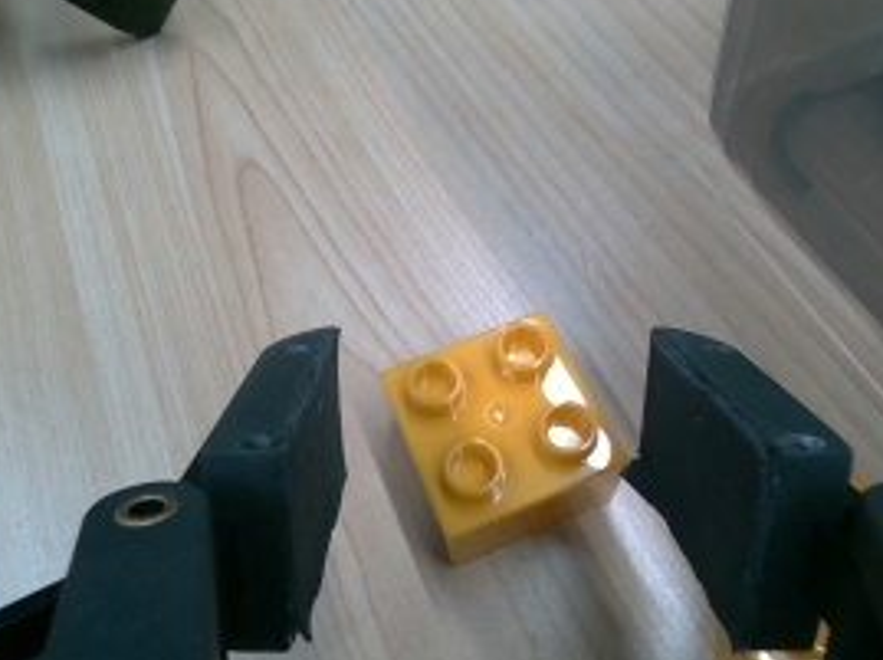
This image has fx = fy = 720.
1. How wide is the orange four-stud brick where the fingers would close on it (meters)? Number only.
0.031
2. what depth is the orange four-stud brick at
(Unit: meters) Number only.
0.115
